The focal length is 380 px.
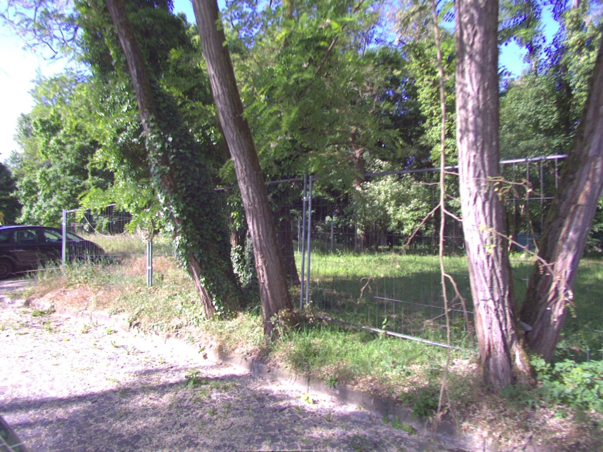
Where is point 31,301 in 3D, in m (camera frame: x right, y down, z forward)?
(-5.59, 1.52, 7.55)

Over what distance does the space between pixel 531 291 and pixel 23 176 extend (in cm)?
5387

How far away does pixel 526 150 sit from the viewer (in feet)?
55.0

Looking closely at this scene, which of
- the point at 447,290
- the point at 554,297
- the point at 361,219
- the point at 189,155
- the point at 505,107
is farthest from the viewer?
the point at 361,219

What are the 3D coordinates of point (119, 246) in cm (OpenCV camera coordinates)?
(-743, 80, 1502)

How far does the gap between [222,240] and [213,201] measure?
567mm

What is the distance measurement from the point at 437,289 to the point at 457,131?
19.1ft

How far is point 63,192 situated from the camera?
100 feet

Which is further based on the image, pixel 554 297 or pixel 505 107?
pixel 554 297

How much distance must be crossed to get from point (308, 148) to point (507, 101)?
93.8 inches

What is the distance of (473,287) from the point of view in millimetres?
8430

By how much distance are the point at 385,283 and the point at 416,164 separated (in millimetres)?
4625

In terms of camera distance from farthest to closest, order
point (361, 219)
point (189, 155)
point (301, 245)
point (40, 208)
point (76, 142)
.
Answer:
1. point (40, 208)
2. point (76, 142)
3. point (361, 219)
4. point (189, 155)
5. point (301, 245)

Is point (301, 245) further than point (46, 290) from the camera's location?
No

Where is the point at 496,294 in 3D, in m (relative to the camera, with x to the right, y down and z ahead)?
(3.73, 1.28, 7.37)

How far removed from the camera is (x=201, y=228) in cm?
505

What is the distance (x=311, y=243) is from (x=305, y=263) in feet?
0.93

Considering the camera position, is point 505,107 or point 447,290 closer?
point 505,107

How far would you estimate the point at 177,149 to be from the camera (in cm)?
511

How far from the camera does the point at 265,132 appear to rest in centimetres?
413

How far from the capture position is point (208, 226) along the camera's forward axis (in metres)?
5.23

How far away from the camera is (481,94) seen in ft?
8.26

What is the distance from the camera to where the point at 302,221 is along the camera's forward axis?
4938 millimetres
